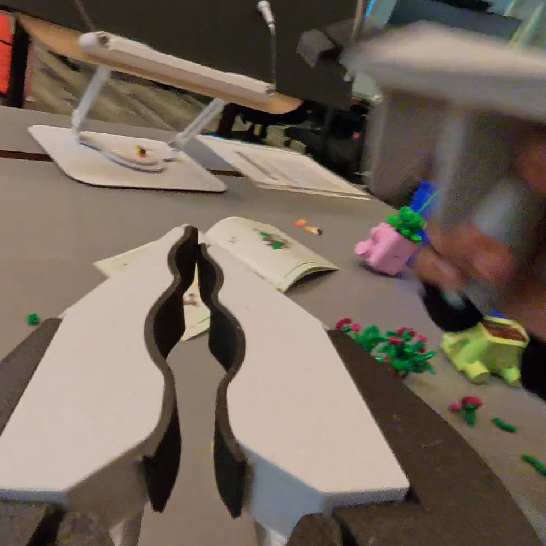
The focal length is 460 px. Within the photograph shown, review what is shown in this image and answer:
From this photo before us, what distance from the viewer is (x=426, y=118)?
19.3 centimetres

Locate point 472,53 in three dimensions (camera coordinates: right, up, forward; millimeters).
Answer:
(54, 61, 139)

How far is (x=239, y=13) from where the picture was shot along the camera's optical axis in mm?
489

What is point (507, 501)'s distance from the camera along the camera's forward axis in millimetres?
69

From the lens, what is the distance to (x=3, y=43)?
2468mm

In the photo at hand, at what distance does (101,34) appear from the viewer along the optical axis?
0.391m

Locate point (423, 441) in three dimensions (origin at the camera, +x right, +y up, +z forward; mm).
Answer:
(23, -27, 76)

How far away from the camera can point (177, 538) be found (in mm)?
194

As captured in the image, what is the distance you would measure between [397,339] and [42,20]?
0.398 metres

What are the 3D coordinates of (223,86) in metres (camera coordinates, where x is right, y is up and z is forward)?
(-0.057, 0.196, 0.480)

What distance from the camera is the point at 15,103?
1.840 meters

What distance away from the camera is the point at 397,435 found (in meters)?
0.076

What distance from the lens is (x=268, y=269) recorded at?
1.430 ft
